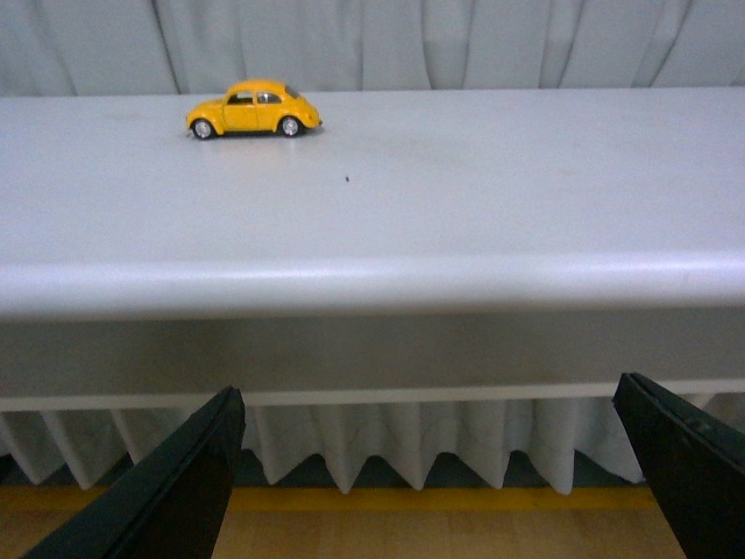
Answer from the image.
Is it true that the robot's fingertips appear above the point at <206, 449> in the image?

yes

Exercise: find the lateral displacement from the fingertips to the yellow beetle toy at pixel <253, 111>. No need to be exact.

left: 11 cm

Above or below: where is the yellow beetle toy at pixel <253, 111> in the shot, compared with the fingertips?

above

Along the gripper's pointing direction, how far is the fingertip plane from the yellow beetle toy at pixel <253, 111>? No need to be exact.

around 34 cm

